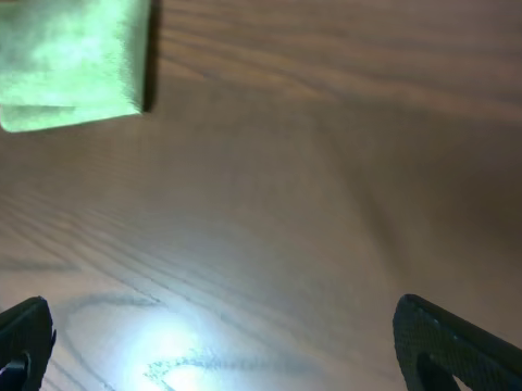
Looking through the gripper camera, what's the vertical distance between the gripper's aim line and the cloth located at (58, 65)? It's 5 centimeters up.
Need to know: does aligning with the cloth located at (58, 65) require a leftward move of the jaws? yes
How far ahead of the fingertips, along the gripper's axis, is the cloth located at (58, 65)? Roughly 23 centimeters ahead of the tips.
